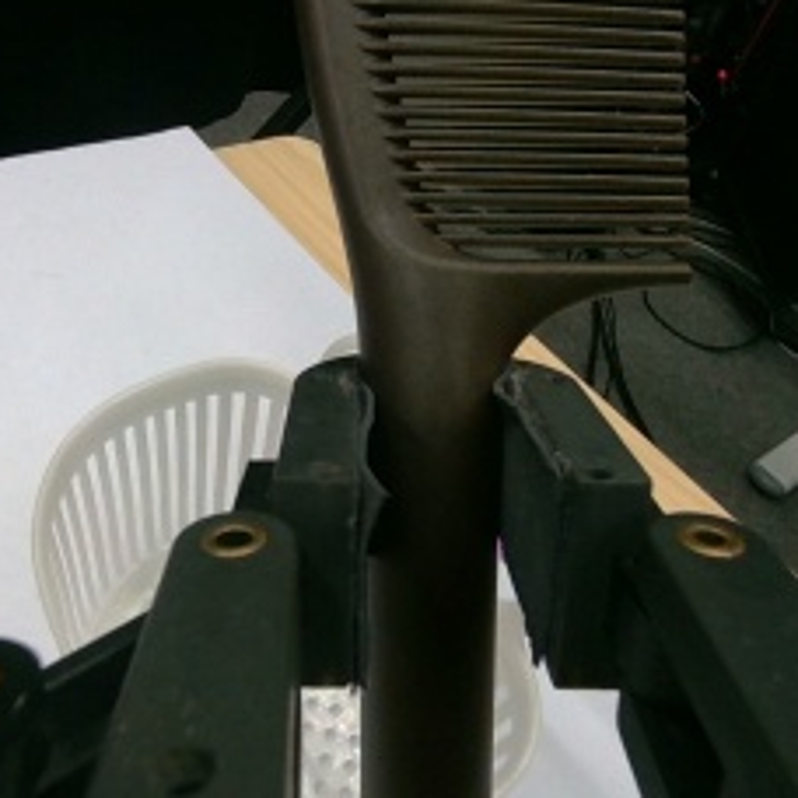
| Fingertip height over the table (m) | 0.180 |
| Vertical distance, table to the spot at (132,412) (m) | 0.086 |
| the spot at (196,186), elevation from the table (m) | 0.000 |
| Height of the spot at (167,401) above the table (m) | 0.086 |
